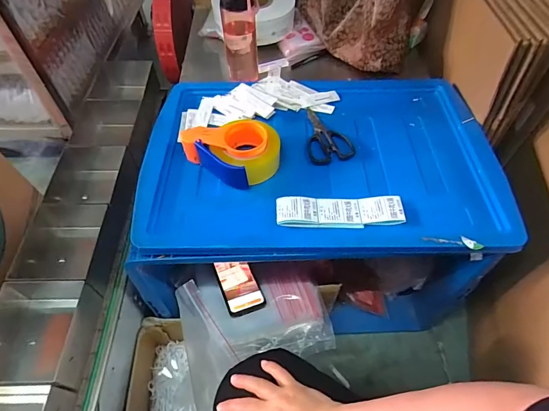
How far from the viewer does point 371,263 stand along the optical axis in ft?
2.850

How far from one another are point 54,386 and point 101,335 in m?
0.117

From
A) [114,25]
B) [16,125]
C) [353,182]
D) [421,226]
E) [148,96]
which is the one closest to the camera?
[421,226]

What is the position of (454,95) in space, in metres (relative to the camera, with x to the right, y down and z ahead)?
(0.416, -0.256, 0.823)

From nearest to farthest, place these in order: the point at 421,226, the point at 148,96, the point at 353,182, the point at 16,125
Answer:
the point at 421,226, the point at 353,182, the point at 148,96, the point at 16,125

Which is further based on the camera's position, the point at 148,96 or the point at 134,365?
the point at 148,96

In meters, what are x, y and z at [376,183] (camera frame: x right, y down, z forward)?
(0.186, -0.041, 0.652)

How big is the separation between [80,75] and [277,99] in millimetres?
835

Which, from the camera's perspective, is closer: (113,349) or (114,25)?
(113,349)

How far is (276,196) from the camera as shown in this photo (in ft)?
2.069

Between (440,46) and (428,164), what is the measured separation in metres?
0.434

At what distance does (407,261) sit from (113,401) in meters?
0.631

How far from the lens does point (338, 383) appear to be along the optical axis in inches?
32.93

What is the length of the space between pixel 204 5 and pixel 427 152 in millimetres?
843

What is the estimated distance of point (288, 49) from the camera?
942 millimetres

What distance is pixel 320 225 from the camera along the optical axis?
0.589 metres

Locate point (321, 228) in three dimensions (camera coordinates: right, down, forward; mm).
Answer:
(78, 38, 587)

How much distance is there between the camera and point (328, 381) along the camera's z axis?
33.37 inches

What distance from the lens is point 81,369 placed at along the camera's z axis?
1.862 feet

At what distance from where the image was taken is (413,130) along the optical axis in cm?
75.3

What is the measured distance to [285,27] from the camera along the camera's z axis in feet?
3.118

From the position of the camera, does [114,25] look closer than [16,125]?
No

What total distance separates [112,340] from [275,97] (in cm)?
56.9
